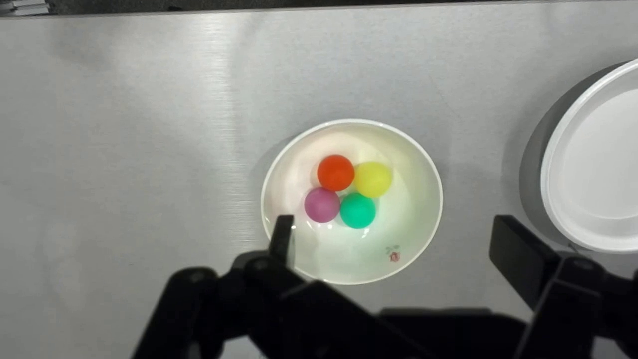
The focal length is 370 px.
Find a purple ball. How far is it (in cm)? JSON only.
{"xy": [322, 205], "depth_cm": 38.9}
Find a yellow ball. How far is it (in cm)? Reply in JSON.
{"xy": [374, 179], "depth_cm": 37.7}
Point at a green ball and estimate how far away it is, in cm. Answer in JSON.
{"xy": [357, 210], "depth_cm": 38.9}
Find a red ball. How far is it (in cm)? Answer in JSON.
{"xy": [336, 173], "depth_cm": 37.4}
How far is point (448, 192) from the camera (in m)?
0.432
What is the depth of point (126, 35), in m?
0.369
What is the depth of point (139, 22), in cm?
36.5
